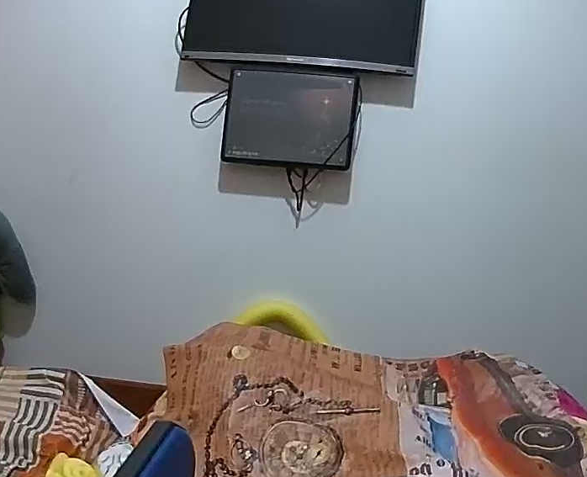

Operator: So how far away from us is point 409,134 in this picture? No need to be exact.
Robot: Around 1.6 m.
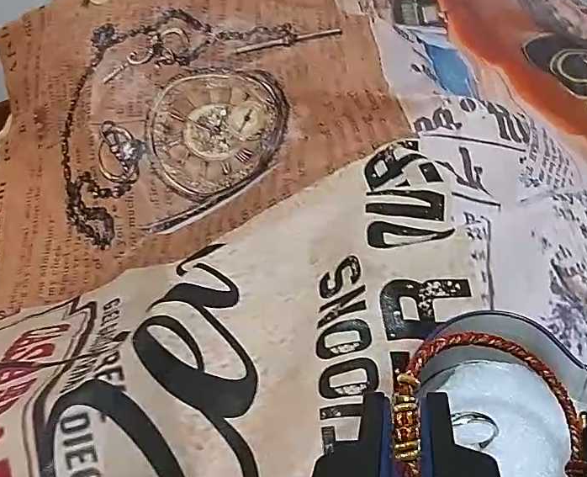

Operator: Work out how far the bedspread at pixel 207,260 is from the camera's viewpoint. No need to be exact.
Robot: I'd say 0.3 m.
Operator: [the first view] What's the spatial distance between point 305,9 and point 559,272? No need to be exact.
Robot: About 1.2 m, straight-line.
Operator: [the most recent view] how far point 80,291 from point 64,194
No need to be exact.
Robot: approx 0.1 m
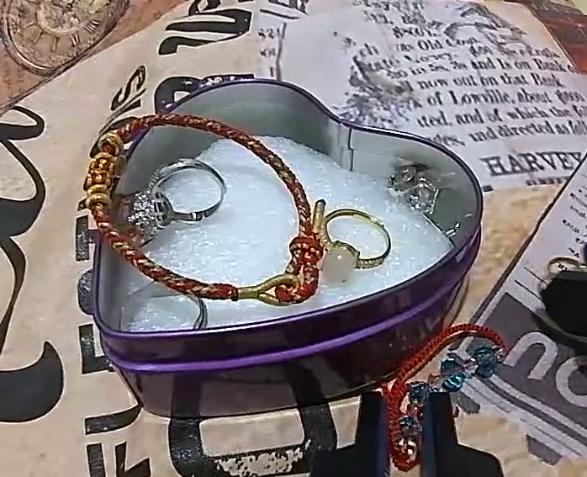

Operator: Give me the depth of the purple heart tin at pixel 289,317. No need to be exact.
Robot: I'd estimate 0.1 m.
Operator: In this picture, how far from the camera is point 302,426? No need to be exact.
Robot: The camera is 0.1 m from point 302,426.
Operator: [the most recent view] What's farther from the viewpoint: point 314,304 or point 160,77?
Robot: Point 160,77, by depth.
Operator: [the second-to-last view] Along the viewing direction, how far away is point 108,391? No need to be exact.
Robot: Approximately 0.2 m.
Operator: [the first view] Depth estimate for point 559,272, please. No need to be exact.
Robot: I'd say 1.6 m.
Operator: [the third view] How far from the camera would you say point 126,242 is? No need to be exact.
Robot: The depth is 0.1 m.
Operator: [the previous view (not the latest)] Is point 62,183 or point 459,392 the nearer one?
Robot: Point 459,392, I think.
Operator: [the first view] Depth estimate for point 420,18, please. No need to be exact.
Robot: Around 1.5 m.
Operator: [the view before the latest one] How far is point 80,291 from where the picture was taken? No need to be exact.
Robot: It's 0.4 m away.
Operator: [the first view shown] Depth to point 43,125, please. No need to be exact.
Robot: Looks like 1.6 m.
